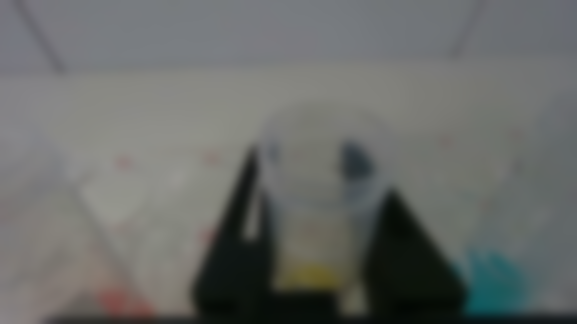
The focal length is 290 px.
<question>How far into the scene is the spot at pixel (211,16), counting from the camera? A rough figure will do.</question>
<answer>Maybe 0.29 m.</answer>
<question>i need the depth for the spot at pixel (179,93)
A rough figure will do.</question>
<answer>About 0.30 m.</answer>
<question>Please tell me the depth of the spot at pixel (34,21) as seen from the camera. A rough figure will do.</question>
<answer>Its depth is about 0.28 m.</answer>
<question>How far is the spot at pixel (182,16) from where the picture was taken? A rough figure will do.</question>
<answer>Roughly 0.29 m from the viewpoint.</answer>
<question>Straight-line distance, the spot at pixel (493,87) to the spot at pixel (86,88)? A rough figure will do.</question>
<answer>Around 0.43 m, point to point.</answer>
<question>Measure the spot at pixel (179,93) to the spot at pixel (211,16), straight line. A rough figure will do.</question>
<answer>Approximately 0.08 m.</answer>
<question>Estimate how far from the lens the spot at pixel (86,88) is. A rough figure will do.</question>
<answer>Looks like 0.30 m.</answer>
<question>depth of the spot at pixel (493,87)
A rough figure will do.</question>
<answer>Maybe 0.31 m.</answer>
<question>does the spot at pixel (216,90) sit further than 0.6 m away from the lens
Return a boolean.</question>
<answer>false</answer>
